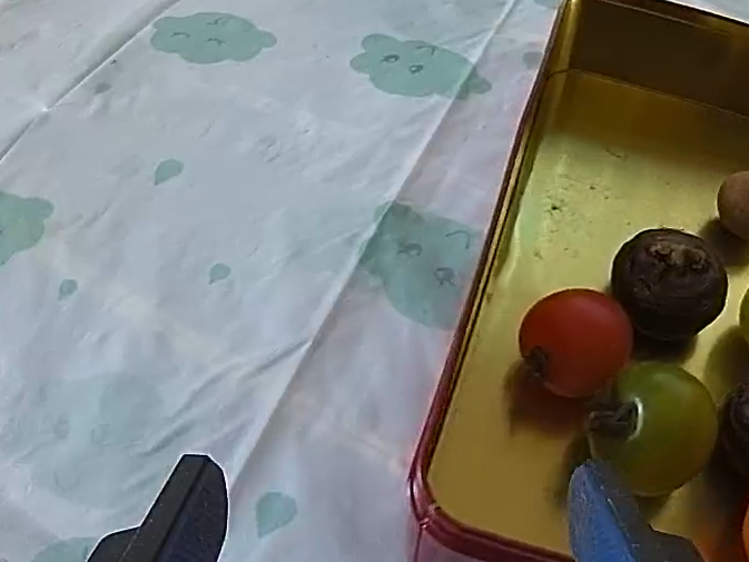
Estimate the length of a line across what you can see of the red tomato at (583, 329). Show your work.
Physical size ≈ 3.1 cm
Edges: (540, 380), (610, 298)
Size in the image = √((610 - 540)² + (380 - 298)²) = 108 px
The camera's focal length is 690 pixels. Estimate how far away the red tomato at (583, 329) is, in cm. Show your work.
Distance from the camera = focal length · physical size / size in the image = 690 · 3.1 / 108 = 19.8 cm
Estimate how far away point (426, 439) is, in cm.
14.1
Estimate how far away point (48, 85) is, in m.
0.295
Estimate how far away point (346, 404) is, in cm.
20.0
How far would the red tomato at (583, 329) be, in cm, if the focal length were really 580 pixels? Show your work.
Distance from the camera = focal length · physical size / size in the image = 580 · 3.1 / 108 = 16.6 cm
